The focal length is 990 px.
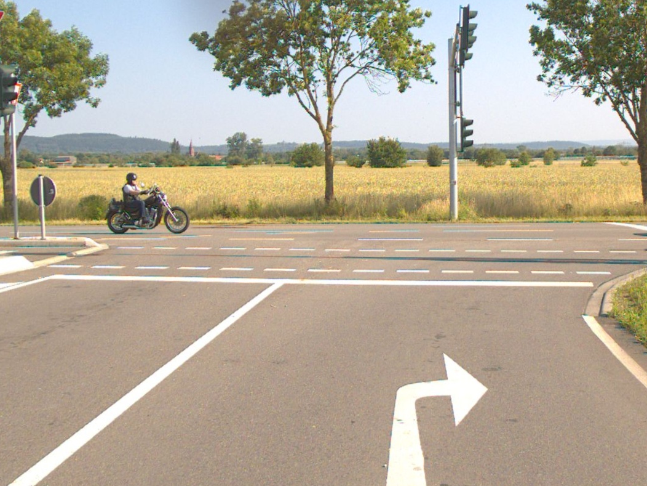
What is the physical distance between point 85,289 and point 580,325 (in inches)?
254

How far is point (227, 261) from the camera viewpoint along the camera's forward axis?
16980mm

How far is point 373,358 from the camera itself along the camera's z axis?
27.3 ft

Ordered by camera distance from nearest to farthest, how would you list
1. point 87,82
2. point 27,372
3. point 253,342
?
1. point 27,372
2. point 253,342
3. point 87,82

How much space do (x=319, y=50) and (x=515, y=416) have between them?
3798 centimetres

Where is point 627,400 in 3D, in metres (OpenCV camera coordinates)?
(2.10, 1.04, 6.79)

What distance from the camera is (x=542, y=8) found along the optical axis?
45138mm

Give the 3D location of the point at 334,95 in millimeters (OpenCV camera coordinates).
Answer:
(498, -6186, 43547)

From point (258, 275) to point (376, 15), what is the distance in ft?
97.9

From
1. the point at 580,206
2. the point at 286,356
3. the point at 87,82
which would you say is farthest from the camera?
the point at 87,82

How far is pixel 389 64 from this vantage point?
136 feet

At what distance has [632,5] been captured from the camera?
130 ft

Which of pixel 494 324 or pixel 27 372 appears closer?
pixel 27 372

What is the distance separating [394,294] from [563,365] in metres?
4.84

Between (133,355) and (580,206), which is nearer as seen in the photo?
(133,355)

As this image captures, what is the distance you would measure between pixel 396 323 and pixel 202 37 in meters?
33.0

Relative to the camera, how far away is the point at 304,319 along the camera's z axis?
1052cm

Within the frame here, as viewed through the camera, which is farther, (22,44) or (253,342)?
(22,44)

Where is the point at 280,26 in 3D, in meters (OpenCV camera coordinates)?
(-1.94, -9.16, 44.07)

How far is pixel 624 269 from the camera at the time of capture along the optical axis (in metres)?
15.3

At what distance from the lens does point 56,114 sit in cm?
4417

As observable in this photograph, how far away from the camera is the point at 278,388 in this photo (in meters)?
7.27

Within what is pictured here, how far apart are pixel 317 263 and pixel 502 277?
3.49 meters
